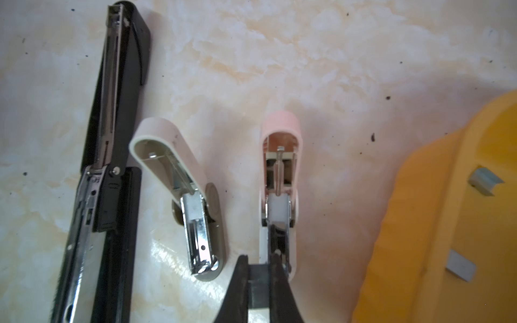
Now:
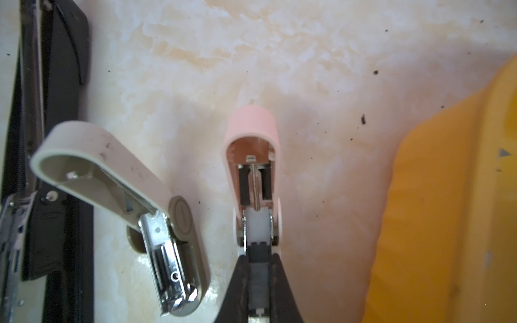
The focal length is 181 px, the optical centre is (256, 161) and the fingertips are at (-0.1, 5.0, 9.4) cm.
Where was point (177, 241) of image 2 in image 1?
[208, 219]
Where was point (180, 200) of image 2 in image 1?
[213, 187]
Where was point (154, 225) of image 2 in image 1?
[192, 203]
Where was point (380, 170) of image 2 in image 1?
[384, 183]
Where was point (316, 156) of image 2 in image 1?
[328, 164]
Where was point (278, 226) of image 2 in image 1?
[295, 211]
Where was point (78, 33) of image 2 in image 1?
[143, 44]
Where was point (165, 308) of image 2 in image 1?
[193, 270]
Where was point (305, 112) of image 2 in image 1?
[322, 125]
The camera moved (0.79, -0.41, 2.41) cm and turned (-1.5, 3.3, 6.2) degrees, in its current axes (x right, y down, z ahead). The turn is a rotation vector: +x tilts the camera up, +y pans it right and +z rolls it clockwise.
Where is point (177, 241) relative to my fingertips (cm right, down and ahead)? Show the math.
In image 1: (208, 219)
Lens distortion: small
With the camera's turn undone = (208, 219) rotated by (1.5, -3.3, -6.2) degrees = (204, 220)
Disparity in x = 204 - 177 = 27 px
Pixels from centre = 204 - 256 = -52 px
Depth = (focal length * move right - pixels from centre * move ahead) / disparity = (181 * 0.79 - (-52) * 2.41) / 27 = (142.99 - (-125.32)) / 27 = 268.31 / 27 = 9.9 cm
Right of the camera: about -4.4 cm
Down from the camera: about 4.1 cm
From the fingertips = (right, down, depth) - fingertips = (-4.4, 4.1, 9.9) - (-0.1, 5.0, 9.4) = (-4.3, -0.9, 0.5) cm
Is that point where the fingertips would close? maybe
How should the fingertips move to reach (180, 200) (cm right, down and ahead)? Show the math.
In image 1: (213, 187)
Lens distortion: small
With the camera's turn undone = (213, 187) rotated by (1.5, -3.3, -6.2) degrees = (205, 188)
Disparity in x = 205 - 180 = 25 px
Pixels from centre = 205 - 256 = -51 px
Depth = (focal length * move right - pixels from centre * move ahead) / disparity = (181 * 0.79 - (-51) * 2.41) / 25 = (142.99 - (-122.91)) / 25 = 265.9 / 25 = 10.6 cm
Right of the camera: about -4.5 cm
Down from the camera: about 2.1 cm
From the fingertips = (right, down, depth) - fingertips = (-4.5, 2.1, 10.6) - (-0.1, 5.0, 9.4) = (-4.4, -2.9, 1.2) cm
Is that point where the fingertips would close? no
